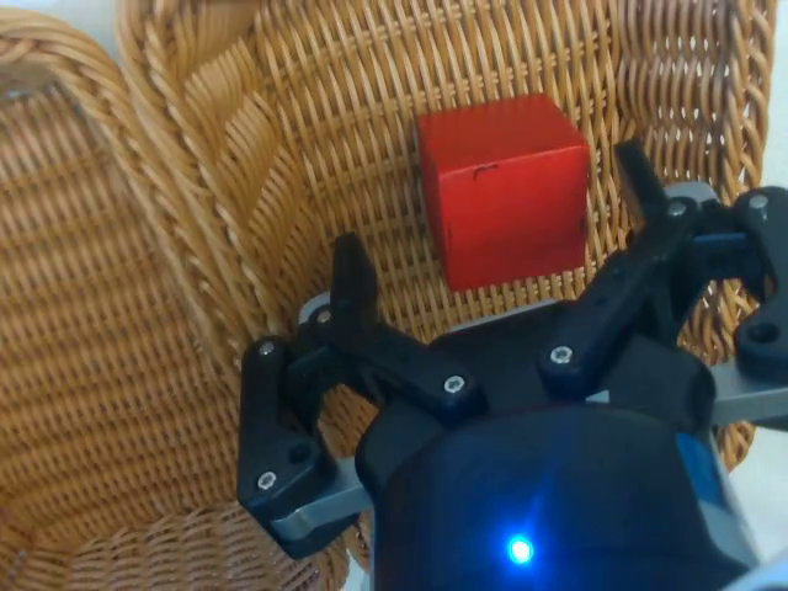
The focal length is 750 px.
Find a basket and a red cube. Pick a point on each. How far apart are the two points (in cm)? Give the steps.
Basket: at (181, 184), depth: about 23.5 cm
Red cube: at (507, 163), depth: about 23.8 cm
Gap across the image: about 10.3 cm
Depth gap = 23.8 - 23.5 = 0.3 cm
Distance = sqrt(gap across the image^2 + depth gap^2) = sqrt(10.3^2 + 0.3^2) = 10.3 cm
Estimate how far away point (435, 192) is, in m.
0.254
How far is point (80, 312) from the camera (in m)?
0.322
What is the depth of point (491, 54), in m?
0.274
